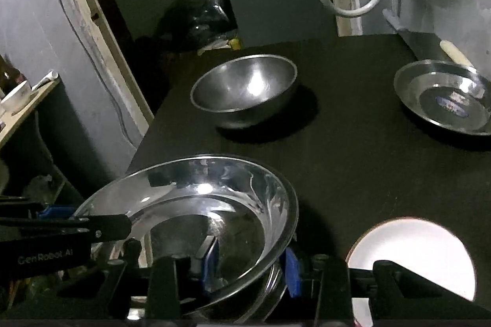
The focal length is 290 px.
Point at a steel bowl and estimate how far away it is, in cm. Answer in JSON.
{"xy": [243, 90], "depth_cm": 37.6}
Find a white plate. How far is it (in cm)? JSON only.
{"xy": [411, 255], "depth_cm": 17.0}
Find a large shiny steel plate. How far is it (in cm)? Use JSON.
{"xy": [206, 200], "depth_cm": 22.0}
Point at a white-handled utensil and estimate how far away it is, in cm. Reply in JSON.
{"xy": [456, 54], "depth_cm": 32.1}
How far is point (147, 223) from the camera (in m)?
0.213
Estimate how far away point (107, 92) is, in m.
0.886
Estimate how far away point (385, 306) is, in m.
0.062
